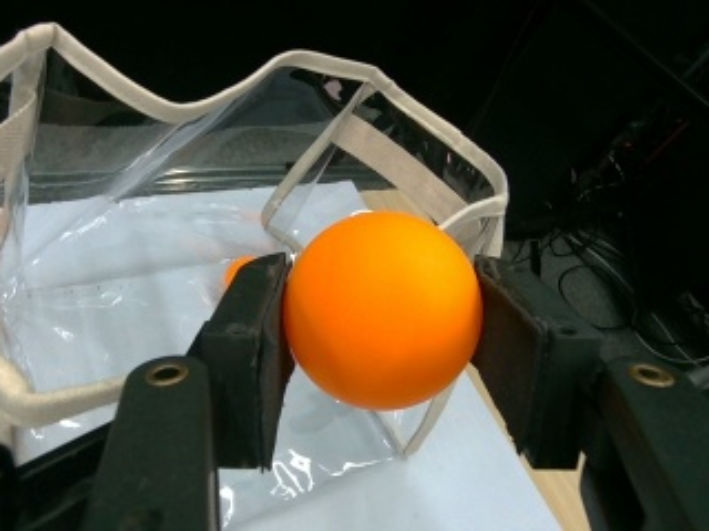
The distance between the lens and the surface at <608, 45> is 38.6in.
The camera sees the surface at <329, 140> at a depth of 13.8in.
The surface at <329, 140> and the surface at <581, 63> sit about 44.9in from each other.
